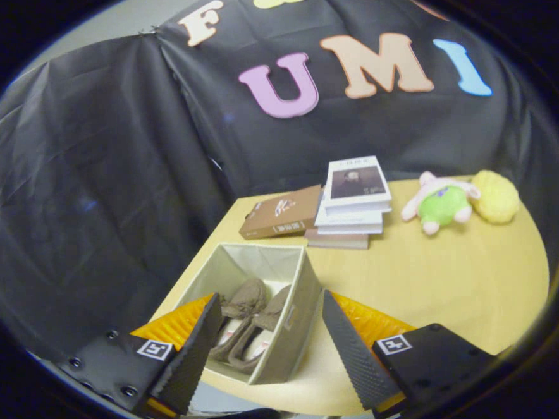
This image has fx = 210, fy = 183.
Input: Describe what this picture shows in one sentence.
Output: A two-fingered gripper reaches toward a light wooden table holding a bin with a pair of brown shoes, some stacked books and soft toys, with a black sheet and colourful letters behind.
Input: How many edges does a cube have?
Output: A cube has 12 edges.
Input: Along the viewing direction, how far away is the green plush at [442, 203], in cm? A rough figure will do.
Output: 39
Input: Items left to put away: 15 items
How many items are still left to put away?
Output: There are 15 items left to put away.
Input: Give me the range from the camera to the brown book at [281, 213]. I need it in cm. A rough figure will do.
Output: 63
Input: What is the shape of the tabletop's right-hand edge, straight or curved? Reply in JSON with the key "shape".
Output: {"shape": "curved"}
